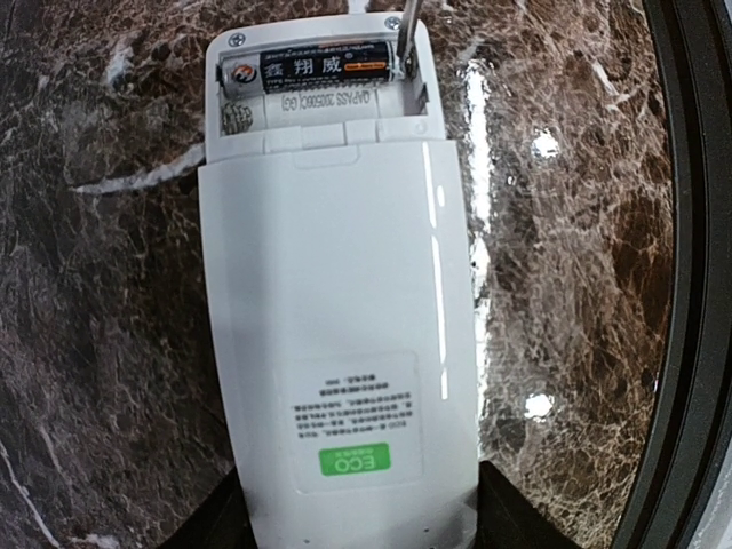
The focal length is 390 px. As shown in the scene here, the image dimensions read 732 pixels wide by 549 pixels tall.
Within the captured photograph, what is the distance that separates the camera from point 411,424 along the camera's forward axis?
76 mm

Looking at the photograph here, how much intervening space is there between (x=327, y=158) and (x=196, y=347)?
5.9 centimetres

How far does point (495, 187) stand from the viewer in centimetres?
9.3

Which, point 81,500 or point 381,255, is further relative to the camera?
point 81,500

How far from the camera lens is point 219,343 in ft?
0.243

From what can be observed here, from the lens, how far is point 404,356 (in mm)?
75

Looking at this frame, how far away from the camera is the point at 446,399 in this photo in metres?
0.076

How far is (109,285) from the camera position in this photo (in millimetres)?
93

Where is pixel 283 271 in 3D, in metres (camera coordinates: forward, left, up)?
(0.073, 0.014, 0.001)

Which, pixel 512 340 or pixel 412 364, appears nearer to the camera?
pixel 412 364

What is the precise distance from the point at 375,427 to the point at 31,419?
0.119 metres

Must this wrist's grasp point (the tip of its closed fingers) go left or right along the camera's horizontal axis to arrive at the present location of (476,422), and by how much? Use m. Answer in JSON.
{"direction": "right", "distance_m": 0.023}

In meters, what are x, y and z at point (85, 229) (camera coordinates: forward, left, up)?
(0.091, 0.076, 0.013)

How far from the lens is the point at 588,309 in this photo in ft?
0.316

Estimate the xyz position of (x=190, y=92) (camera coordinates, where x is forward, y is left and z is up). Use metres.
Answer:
(0.089, 0.043, 0.048)

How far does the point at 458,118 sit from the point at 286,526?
106mm

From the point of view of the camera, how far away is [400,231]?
7.3cm

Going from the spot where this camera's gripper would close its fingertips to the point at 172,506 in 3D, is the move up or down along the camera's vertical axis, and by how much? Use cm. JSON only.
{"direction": "down", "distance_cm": 1.8}

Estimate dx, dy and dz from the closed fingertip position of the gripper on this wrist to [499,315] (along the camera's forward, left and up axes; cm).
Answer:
(0.3, -3.4, 4.4)

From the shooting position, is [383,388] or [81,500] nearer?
[383,388]

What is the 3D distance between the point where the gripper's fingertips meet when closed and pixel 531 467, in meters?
0.051

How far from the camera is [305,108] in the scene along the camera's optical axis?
0.083 meters

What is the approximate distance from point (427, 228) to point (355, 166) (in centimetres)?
1.8

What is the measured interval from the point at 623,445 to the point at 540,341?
0.056m
